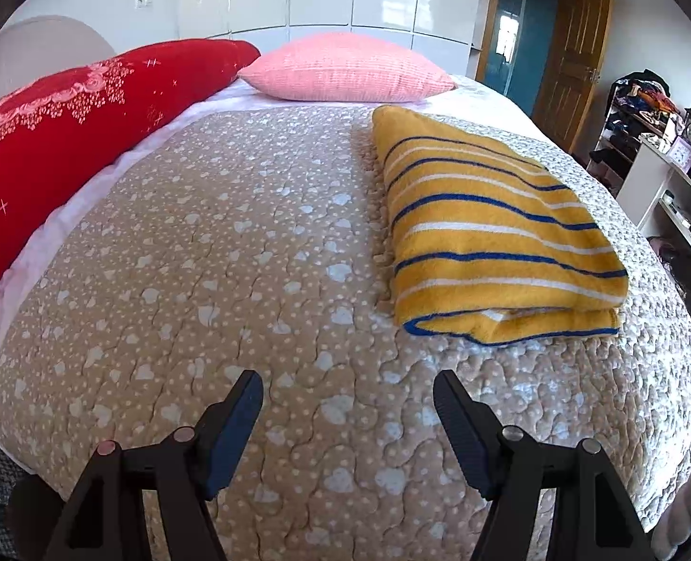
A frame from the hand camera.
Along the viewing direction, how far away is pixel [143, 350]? Approximately 15.2 cm.
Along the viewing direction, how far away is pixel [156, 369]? Approximately 14.5 cm.
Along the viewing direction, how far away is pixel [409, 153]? Approximately 21.2 cm.
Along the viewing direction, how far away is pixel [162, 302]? Approximately 18.1 cm.
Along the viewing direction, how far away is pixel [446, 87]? Approximately 45.7 cm.
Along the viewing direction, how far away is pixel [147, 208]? Approximately 26.0 cm.
